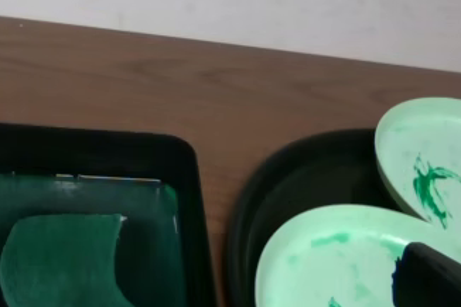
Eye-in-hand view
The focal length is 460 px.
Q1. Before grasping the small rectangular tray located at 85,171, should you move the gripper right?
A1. No.

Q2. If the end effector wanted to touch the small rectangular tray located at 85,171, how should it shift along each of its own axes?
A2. Left: 2.9 inches; down: 5.3 inches; forward: 9.0 inches.

